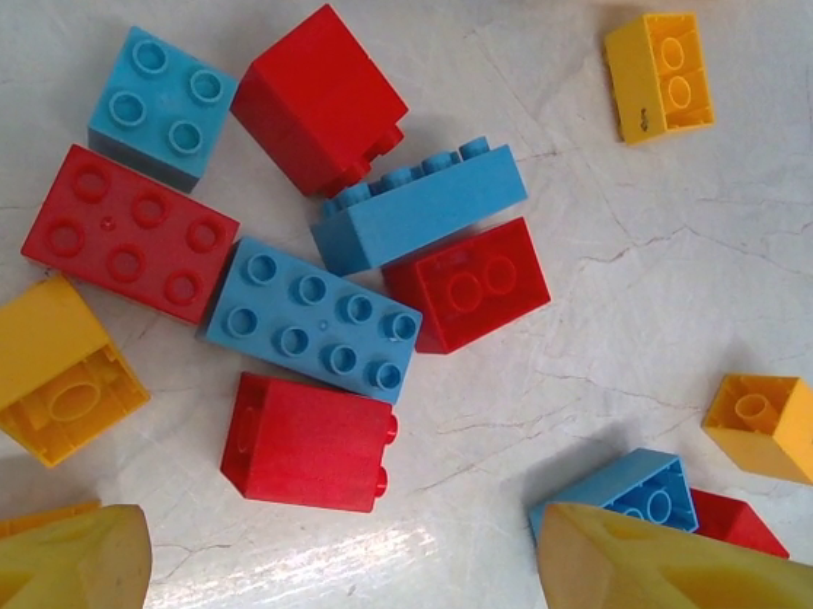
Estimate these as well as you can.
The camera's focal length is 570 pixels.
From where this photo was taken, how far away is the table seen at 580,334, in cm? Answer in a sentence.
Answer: From the lens, the table seen at 580,334 is about 23.7 cm away.
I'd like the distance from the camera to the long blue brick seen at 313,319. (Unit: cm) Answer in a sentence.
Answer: Relative to the camera, the long blue brick seen at 313,319 sits at a depth of 17.0 cm.
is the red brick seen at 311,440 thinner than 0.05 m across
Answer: yes
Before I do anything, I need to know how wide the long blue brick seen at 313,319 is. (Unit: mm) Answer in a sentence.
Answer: The long blue brick seen at 313,319 is roughly 31 mm across.
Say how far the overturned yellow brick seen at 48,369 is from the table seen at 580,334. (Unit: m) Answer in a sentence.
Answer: The table seen at 580,334 lies at a distance from the overturned yellow brick seen at 48,369 of about 0.198 m.
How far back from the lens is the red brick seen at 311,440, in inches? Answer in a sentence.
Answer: The distance between the lens and the red brick seen at 311,440 is 6.1 in.
